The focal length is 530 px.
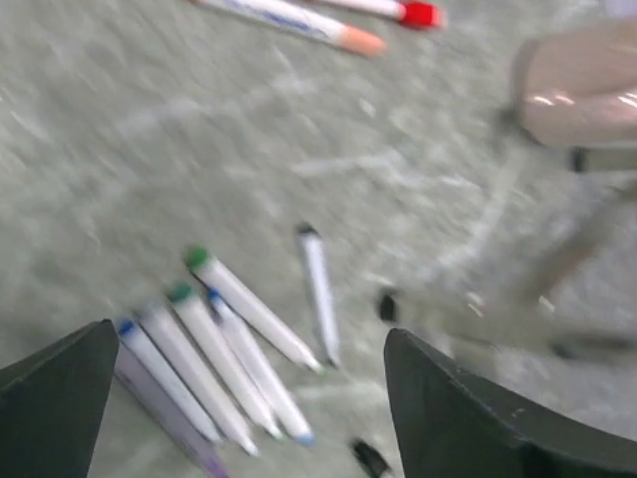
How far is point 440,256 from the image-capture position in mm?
382

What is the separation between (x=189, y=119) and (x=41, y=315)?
111 mm

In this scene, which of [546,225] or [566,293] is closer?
[546,225]

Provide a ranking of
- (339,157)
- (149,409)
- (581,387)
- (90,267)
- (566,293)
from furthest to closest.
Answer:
(581,387), (566,293), (339,157), (149,409), (90,267)

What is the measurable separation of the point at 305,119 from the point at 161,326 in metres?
0.136

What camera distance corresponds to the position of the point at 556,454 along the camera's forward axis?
0.066 m

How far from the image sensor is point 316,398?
0.315 m

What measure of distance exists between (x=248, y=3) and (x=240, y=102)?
0.150 ft

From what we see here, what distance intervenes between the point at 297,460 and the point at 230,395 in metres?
0.070

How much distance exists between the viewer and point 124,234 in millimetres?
232

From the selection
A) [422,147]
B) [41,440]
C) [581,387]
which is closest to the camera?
[41,440]

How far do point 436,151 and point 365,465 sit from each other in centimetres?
21.2

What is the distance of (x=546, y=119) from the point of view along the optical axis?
408 millimetres

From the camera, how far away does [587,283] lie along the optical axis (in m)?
0.538

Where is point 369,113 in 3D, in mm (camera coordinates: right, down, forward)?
(30, -74, 327)

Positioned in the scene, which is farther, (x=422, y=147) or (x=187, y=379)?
(x=422, y=147)

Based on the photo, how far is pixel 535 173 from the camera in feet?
1.503

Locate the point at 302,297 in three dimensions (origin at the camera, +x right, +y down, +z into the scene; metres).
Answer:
(-0.009, 0.033, 0.302)

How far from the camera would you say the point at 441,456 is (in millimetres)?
100

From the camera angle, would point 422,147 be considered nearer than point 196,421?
No

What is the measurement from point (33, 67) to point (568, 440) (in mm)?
218

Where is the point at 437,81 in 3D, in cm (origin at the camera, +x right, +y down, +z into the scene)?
(7.8, -10.4, 36.7)

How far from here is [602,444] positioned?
74 millimetres
